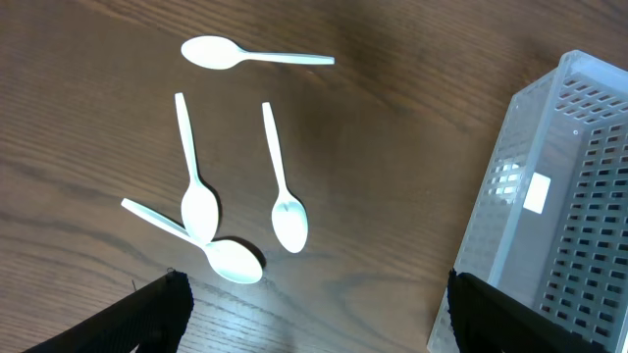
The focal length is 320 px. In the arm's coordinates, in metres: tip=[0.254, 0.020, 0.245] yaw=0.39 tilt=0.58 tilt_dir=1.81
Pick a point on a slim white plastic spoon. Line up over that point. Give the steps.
Slim white plastic spoon: at (288, 216)
Spot straight below the gripper: (293, 234)
Error right in the picture: about -0.005 m
Error up in the picture: about 0.019 m
Picture right, in the arm's axes = (cos(yaw), sin(yaw)) = (cos(0.39), sin(0.39)) = (0.925, 0.380)
Picture up, in the arm's axes = (-sin(yaw), cos(yaw)) = (-0.380, 0.925)
Move = error right * picture right + error up * picture up = -0.005 * (0.925, 0.380) + 0.019 * (-0.380, 0.925) = (-0.012, 0.016) m
Target = tip + move = (0.254, 0.020) + (-0.012, 0.016) = (0.242, 0.036) m
Distance to move = sqrt((-0.012)^2 + 0.016^2) = 0.02000 m
Already lined up (within 0.02 m)? 0.02000 >= 0.02, so no
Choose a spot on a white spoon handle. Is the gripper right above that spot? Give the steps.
White spoon handle: at (180, 102)
Spot straight below the gripper: (293, 234)
Error right in the picture: about -0.128 m
Error up in the picture: about 0.143 m
Picture right, in the arm's axes = (cos(yaw), sin(yaw)) = (cos(0.39), sin(0.39)) = (0.925, 0.380)
Picture up, in the arm's axes = (-sin(yaw), cos(yaw)) = (-0.380, 0.925)
Move = error right * picture right + error up * picture up = -0.128 * (0.925, 0.380) + 0.143 * (-0.380, 0.925) = (-0.173, 0.084) m
Target = tip + move = (0.254, 0.020) + (-0.173, 0.084) = (0.081, 0.104) m
Distance to move = sqrt((-0.173)^2 + 0.084^2) = 0.192 m
Lined up (within 0.02 m)? 0.192 >= 0.02, so no
